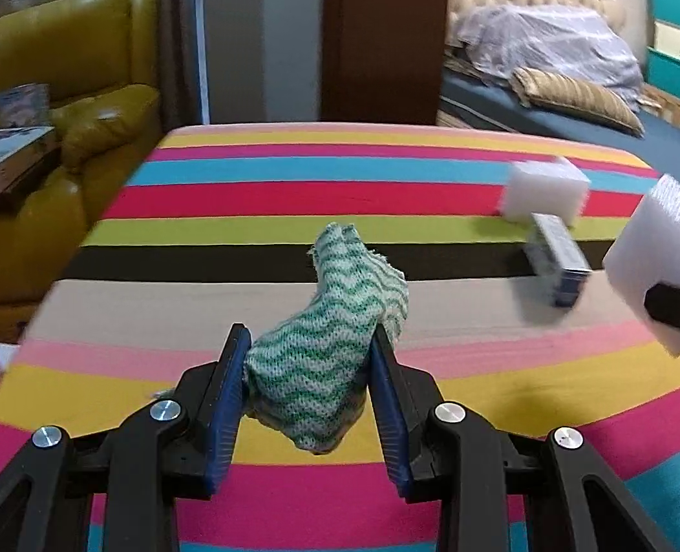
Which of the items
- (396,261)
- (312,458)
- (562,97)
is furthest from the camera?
(562,97)

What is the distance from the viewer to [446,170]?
1.373 feet

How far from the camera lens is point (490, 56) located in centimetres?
143.1

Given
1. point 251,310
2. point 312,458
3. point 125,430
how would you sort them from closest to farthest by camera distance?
point 125,430
point 312,458
point 251,310

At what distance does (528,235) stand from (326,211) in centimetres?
17.4

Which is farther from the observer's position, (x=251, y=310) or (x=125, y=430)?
(x=251, y=310)

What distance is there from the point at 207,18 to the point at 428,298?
1407mm

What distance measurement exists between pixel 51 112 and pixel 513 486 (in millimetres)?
1465

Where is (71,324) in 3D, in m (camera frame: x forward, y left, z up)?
(0.220, 0.177, -0.036)

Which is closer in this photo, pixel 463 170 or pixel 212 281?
pixel 212 281

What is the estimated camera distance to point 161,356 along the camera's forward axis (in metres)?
0.211

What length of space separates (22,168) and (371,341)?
105.4 centimetres

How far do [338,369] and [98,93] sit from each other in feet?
4.699

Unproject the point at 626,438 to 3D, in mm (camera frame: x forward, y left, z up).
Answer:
(173, -167, -98)

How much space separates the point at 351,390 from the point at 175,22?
167.1 centimetres

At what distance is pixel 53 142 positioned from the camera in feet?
2.967

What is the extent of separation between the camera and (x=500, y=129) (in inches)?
53.47

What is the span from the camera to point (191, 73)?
1388mm

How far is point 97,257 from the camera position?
0.275 meters

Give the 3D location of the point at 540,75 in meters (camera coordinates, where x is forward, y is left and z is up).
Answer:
(1.225, -0.774, 0.732)

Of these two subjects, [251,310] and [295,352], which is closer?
[295,352]

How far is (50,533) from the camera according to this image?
0.043 m

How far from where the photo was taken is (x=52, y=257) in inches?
29.08
